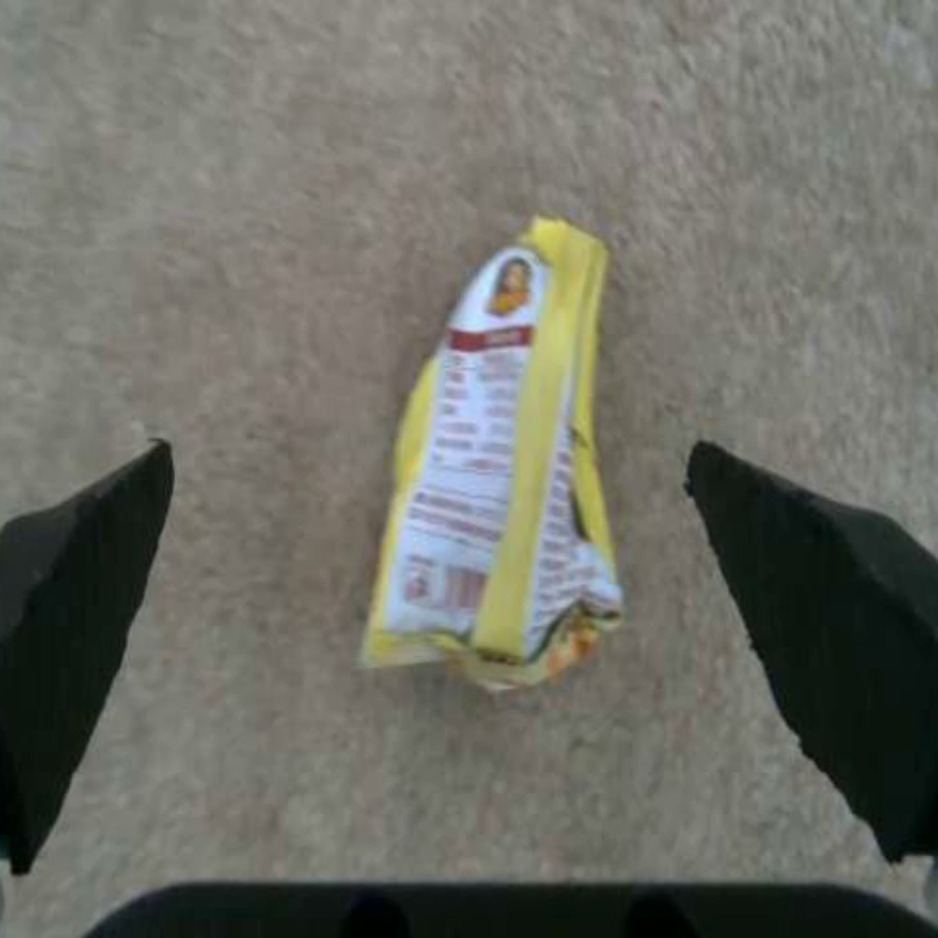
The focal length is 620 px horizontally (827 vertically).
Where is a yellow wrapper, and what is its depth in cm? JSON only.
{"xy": [501, 482], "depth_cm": 15.8}
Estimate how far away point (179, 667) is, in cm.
17.9
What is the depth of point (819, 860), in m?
0.181
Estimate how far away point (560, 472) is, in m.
0.153
